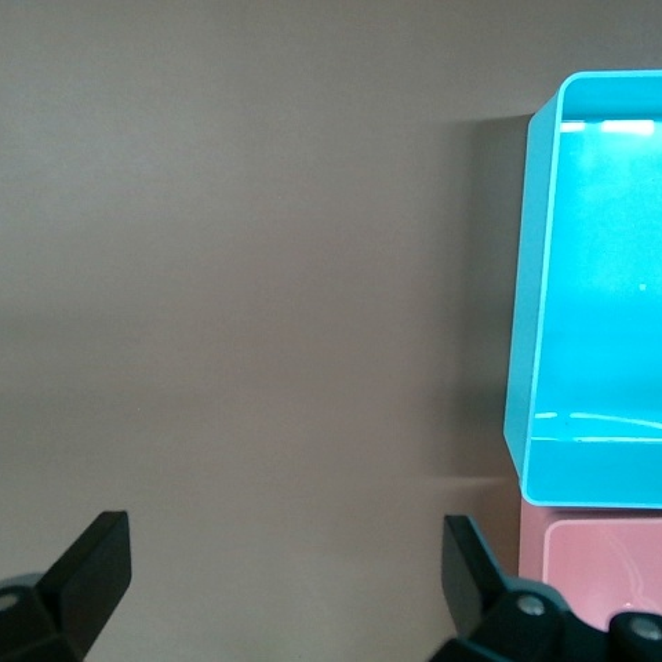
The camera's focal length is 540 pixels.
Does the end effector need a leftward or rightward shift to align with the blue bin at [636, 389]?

right

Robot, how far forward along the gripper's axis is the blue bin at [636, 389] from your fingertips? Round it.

approx. 33 centimeters

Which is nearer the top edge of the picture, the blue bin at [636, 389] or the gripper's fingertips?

the blue bin at [636, 389]

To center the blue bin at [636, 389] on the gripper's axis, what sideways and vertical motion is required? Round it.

right: 30 centimeters / down: 3 centimeters

